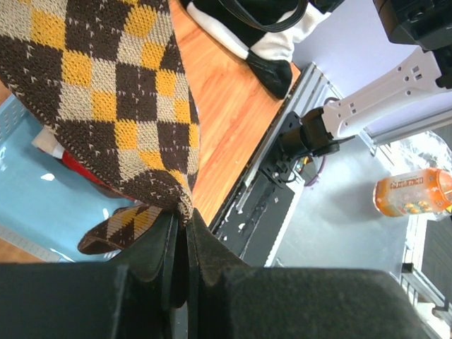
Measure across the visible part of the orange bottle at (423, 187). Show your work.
Real size: about 10.7 cm
Endpoints: (422, 169), (425, 214)
Apparent size = sqrt((425 - 422)^2 + (214 - 169)^2) = 45 px
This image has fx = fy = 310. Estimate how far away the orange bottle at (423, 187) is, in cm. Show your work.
Distance = focal length * real size / apparent size = 310 * 10.7 / 45 = 73.7 cm
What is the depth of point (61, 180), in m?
0.425
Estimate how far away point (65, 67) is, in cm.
9.6
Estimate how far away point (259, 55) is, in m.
0.668
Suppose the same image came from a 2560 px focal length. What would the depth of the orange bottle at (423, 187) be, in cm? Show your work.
Distance = focal length * real size / apparent size = 2560 * 10.7 / 45 = 608.7 cm
